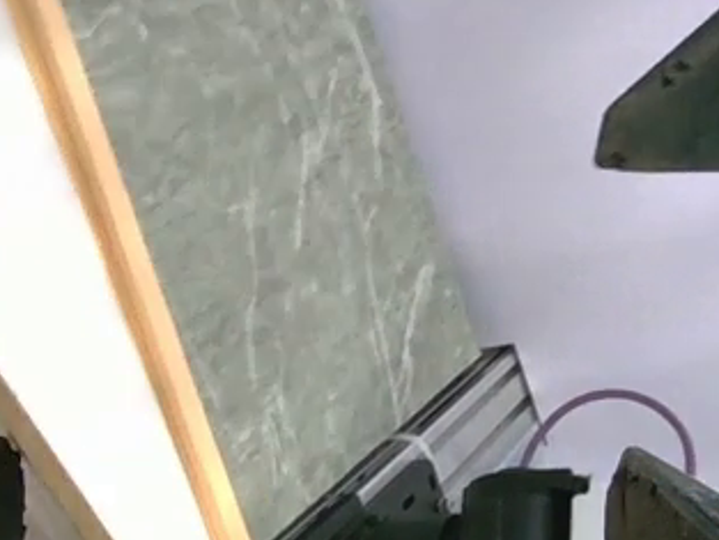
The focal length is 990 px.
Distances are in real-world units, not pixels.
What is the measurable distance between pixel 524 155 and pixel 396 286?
0.159 metres

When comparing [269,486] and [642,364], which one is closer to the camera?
[269,486]

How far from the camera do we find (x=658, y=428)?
30.88 inches

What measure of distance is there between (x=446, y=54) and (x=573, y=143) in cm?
12.2

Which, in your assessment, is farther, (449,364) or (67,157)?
(449,364)

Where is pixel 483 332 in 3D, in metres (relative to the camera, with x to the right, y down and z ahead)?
(0.104, 0.053, 0.834)

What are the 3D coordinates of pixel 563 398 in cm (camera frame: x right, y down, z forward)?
(17.0, 10.8, 82.1)

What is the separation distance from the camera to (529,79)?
760 mm

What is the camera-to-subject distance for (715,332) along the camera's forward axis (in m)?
0.742

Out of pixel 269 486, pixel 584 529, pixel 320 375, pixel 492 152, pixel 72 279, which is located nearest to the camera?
pixel 72 279

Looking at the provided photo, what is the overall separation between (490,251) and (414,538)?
317 millimetres

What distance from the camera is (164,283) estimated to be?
0.512m

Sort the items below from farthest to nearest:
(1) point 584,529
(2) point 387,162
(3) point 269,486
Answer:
(2) point 387,162
(3) point 269,486
(1) point 584,529

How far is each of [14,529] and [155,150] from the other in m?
0.403

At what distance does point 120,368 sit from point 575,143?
424mm

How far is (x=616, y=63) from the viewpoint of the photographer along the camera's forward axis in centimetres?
72.6

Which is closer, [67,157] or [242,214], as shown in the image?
[67,157]

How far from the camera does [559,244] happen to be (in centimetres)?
78.4

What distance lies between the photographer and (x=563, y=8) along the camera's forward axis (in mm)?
734

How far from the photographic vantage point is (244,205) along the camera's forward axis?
0.584 meters

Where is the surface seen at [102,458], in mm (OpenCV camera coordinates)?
(-117, 86, 444)

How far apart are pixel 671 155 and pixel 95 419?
1.040 feet

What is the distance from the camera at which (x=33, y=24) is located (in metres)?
0.460
